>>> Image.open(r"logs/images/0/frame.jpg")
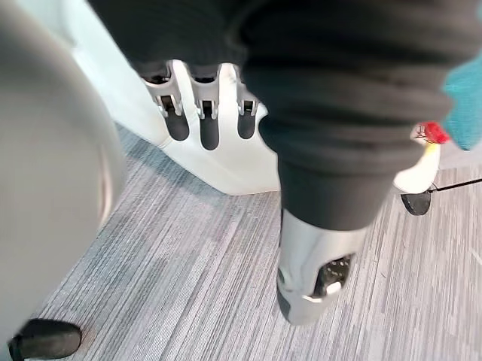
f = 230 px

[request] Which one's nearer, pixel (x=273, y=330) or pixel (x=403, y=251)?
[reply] Pixel (x=273, y=330).
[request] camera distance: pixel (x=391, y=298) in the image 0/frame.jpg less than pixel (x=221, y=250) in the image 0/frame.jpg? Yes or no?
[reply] No.
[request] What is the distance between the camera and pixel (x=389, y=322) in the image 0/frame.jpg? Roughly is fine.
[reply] Approx. 1.03 metres.
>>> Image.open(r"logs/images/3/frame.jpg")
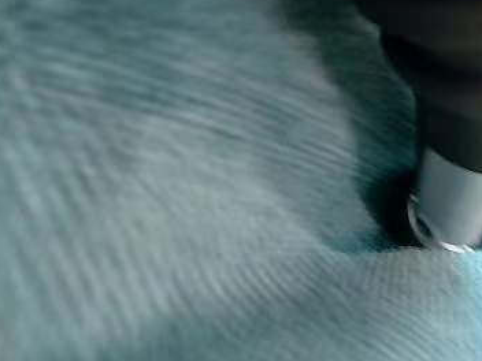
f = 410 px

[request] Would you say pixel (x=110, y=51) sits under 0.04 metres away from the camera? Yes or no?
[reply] No.
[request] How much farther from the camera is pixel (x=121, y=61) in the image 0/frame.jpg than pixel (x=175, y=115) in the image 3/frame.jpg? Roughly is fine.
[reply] 0.21 metres.
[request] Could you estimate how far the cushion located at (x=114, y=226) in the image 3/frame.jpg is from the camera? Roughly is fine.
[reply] Approx. 0.08 metres.
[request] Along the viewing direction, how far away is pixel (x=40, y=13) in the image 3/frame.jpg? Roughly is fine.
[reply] Approx. 0.08 metres.
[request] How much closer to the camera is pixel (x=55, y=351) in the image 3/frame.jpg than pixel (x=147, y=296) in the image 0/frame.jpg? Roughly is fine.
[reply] 0.50 metres.
